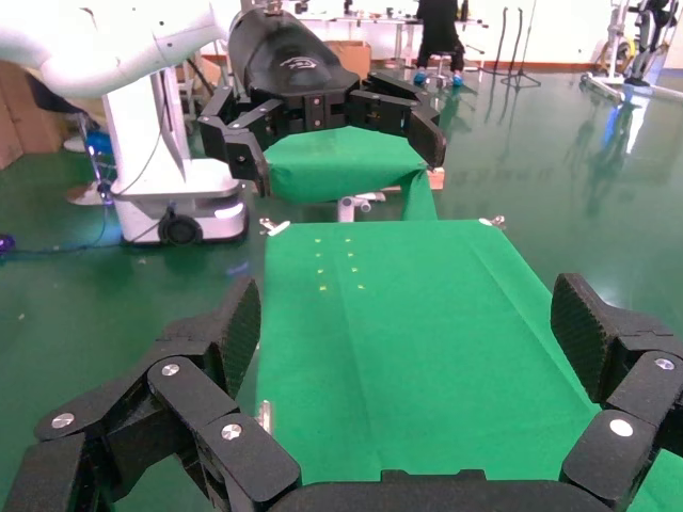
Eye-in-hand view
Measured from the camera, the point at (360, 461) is 2 feet away.
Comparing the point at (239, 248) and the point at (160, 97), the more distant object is the point at (239, 248).
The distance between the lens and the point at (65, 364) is 5 feet.
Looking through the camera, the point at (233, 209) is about 7 feet away.
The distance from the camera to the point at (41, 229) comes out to 7 feet.
